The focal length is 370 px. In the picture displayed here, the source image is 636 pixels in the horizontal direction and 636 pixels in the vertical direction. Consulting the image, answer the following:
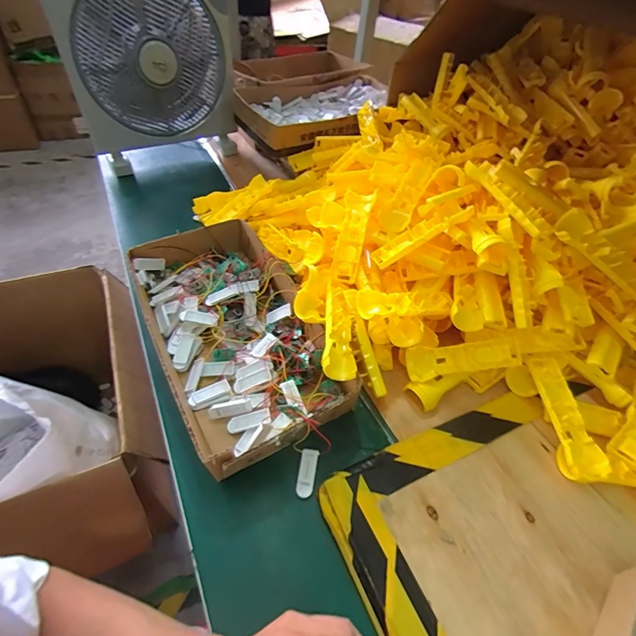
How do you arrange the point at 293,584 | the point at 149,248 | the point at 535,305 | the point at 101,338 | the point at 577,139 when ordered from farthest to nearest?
the point at 101,338
the point at 577,139
the point at 149,248
the point at 535,305
the point at 293,584

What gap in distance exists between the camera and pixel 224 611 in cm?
39.1

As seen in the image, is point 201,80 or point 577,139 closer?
point 577,139

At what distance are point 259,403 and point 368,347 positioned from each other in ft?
0.574

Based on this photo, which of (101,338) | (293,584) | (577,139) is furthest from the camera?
(101,338)

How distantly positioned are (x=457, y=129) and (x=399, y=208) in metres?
0.367

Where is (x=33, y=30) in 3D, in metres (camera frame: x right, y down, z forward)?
(-1.535, -1.552, 2.021)

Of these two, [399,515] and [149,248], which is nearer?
[399,515]

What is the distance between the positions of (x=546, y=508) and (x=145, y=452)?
0.723 metres

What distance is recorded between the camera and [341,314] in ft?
1.828

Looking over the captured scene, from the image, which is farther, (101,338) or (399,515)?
(101,338)

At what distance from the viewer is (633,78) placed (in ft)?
2.361

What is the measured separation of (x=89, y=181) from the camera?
2172 mm

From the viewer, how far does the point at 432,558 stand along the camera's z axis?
0.418m

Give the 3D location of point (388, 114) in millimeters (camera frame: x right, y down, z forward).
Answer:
(164, -470, 866)

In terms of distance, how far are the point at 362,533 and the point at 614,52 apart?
1010 mm

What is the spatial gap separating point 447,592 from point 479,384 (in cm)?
28.6

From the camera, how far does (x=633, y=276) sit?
522 mm

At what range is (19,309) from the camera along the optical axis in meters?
1.026

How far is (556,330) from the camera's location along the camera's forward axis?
55.7 cm

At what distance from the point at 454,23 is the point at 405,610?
38.87 inches

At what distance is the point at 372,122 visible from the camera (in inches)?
33.82

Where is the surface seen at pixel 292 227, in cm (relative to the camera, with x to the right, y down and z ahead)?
(-5.0, -18.1, 74.9)
